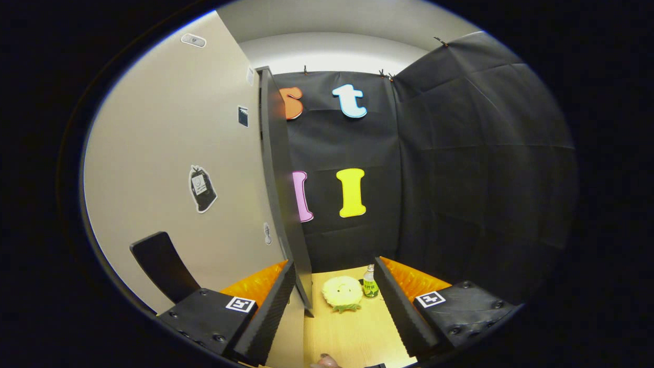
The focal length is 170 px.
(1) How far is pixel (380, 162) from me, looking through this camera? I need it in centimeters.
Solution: The camera is 104.4 centimeters from pixel (380, 162).
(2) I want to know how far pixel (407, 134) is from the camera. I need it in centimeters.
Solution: Estimated at 98.5 centimeters.
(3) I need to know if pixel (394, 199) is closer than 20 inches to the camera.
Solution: Nope.
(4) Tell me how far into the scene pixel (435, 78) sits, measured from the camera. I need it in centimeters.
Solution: Around 61.3 centimeters.
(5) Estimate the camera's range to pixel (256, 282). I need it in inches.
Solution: Its depth is about 3.7 inches.
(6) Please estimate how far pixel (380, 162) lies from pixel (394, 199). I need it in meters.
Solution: Roughly 0.290 meters in a straight line.
